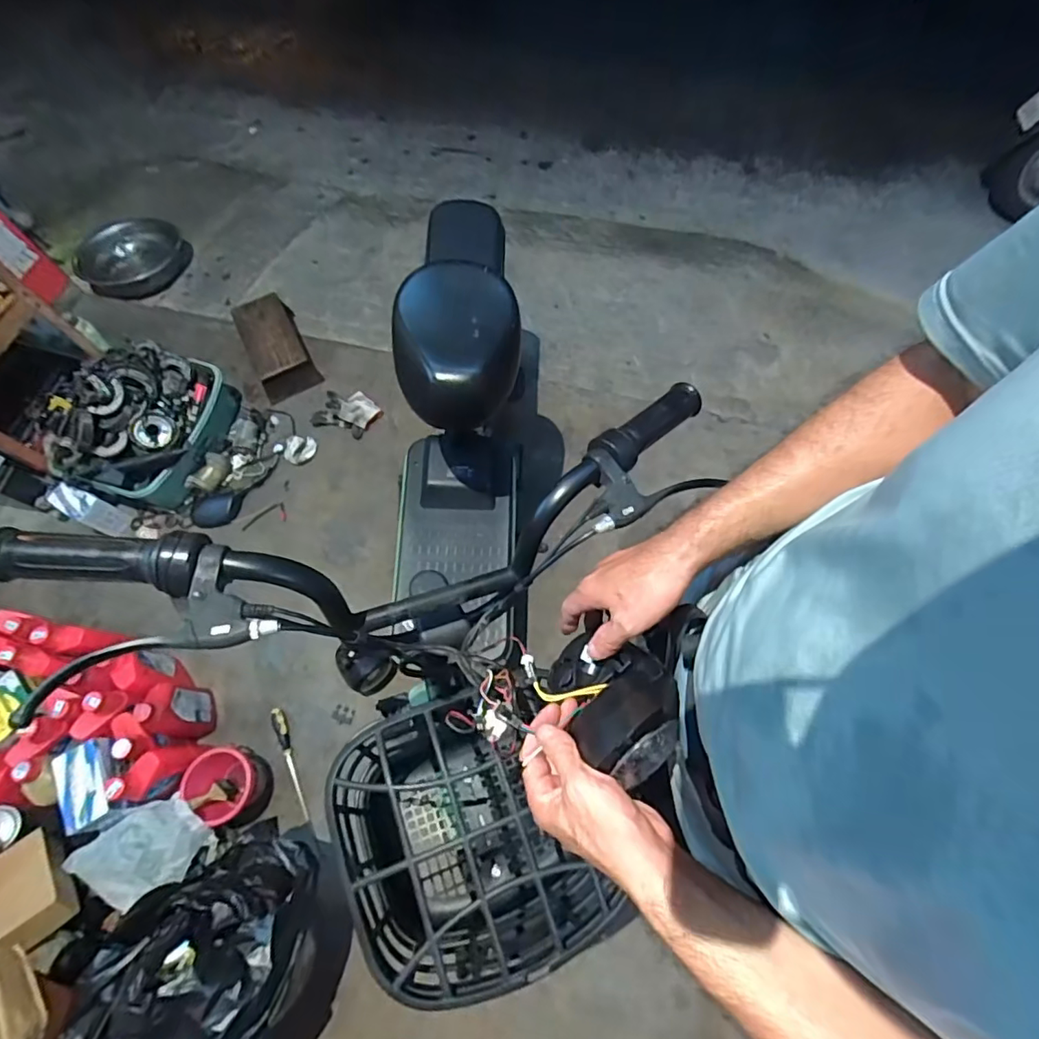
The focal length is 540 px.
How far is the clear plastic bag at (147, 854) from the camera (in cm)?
112.2
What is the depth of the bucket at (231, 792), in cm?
124.3
